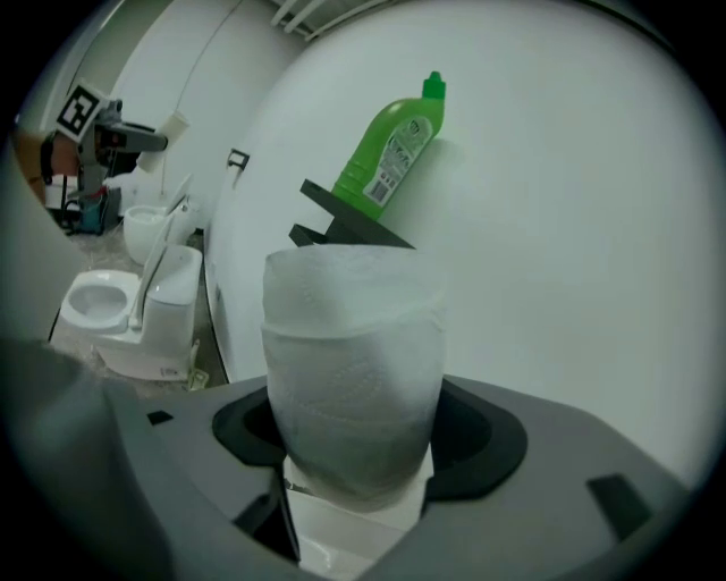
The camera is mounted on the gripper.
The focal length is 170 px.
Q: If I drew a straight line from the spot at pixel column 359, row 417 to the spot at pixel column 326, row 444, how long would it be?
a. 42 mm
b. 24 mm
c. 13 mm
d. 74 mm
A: b
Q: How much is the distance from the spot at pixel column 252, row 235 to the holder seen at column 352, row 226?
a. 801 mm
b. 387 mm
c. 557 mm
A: c
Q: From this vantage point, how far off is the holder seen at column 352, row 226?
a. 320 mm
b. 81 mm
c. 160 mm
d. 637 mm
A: c
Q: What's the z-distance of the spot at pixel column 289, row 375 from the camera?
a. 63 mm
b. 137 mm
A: a
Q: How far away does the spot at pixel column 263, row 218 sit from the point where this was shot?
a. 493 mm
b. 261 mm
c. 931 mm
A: a
